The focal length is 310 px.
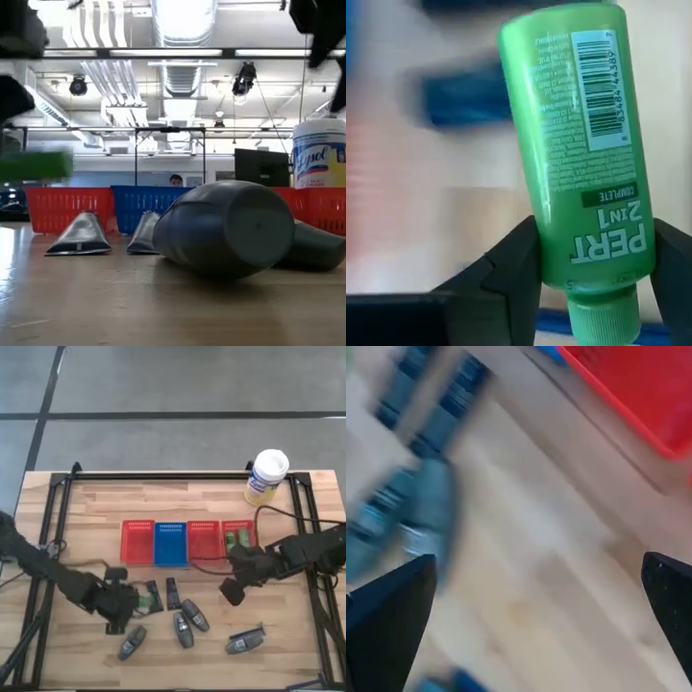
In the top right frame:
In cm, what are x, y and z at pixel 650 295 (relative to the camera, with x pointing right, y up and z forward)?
(6.8, -6.4, 15.3)

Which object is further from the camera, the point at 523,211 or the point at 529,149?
the point at 523,211

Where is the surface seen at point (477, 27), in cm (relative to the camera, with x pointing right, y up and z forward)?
(-2.4, 8.5, 18.6)

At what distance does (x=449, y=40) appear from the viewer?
7.47 inches

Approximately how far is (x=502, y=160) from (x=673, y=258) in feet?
0.379

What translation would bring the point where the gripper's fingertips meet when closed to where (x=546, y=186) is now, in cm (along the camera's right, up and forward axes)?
(-1.9, 1.6, -2.2)

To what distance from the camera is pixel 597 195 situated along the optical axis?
8.0 cm

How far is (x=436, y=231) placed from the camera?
183 millimetres

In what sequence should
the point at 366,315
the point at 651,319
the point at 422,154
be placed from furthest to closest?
1. the point at 422,154
2. the point at 651,319
3. the point at 366,315

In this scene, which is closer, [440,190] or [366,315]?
[366,315]

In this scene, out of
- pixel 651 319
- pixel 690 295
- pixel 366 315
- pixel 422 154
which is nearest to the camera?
pixel 366 315

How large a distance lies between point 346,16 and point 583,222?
181 mm

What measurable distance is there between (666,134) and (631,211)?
0.095m

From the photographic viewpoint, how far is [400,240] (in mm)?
187

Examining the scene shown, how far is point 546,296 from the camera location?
165 millimetres

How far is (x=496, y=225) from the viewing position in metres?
0.175

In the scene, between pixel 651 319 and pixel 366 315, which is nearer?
pixel 366 315

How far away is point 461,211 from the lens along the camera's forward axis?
0.180 m

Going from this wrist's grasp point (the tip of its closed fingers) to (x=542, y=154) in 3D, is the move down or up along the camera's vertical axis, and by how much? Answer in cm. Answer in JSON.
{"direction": "up", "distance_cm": 2.5}

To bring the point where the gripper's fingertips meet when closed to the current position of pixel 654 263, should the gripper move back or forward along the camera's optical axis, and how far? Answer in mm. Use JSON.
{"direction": "back", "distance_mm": 21}

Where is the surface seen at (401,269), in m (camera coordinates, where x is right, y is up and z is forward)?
(-0.065, -0.055, 0.186)

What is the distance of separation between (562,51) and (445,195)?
0.125 metres

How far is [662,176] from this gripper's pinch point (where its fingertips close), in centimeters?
7.2

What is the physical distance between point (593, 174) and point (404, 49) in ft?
0.532

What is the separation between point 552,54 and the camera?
0.079 meters

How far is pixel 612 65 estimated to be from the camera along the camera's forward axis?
7.9 centimetres

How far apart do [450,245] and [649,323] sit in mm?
115
